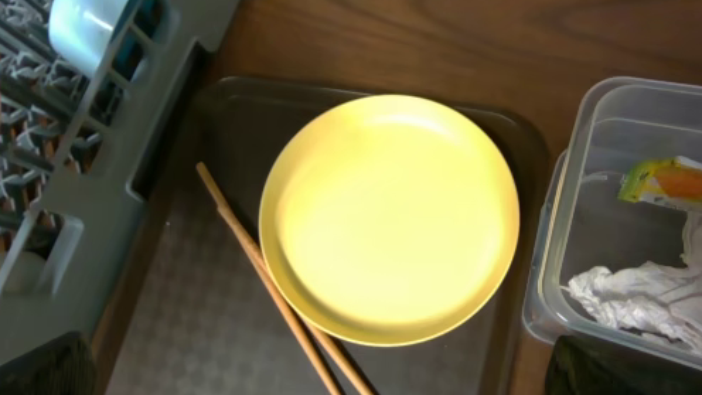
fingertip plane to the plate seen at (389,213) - 0.243 m
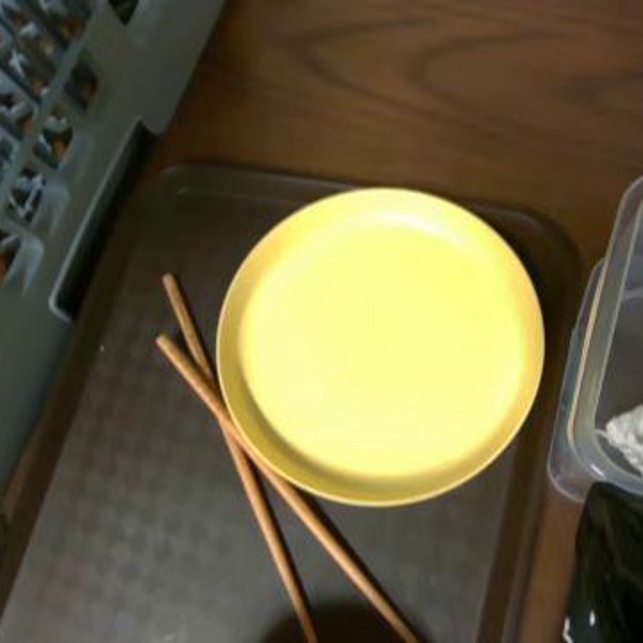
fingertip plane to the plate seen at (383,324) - 0.246 m
